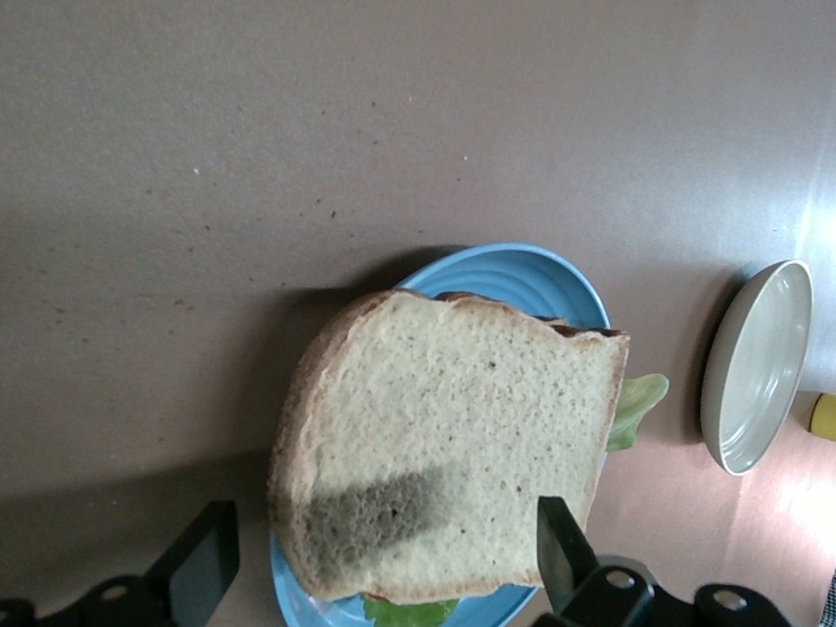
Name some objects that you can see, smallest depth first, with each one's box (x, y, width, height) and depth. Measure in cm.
bread slice: [268, 290, 360, 315]; 17.0 cm
blue plate: [270, 243, 339, 384]; 23.8 cm
green lettuce leaf: [606, 374, 63, 78]; 25.0 cm
white bowl: [700, 260, 112, 215]; 48.2 cm

